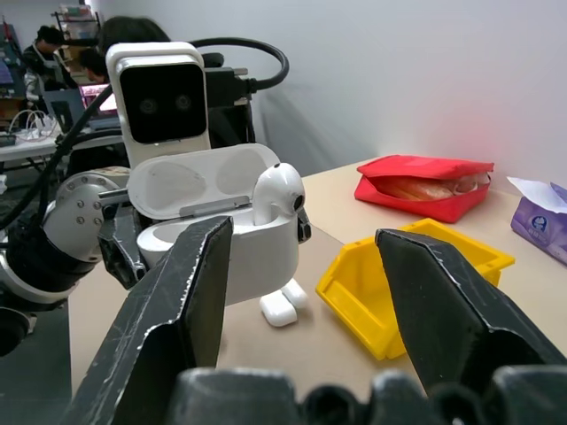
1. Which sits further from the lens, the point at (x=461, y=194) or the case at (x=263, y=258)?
The point at (x=461, y=194).
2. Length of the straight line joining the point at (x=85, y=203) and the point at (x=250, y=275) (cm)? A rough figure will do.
18cm.
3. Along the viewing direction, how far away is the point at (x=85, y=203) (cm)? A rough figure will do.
24cm.
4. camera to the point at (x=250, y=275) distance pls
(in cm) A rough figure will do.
12cm.
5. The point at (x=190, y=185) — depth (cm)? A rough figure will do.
15cm.
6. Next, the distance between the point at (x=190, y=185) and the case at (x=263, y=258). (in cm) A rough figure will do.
5cm.
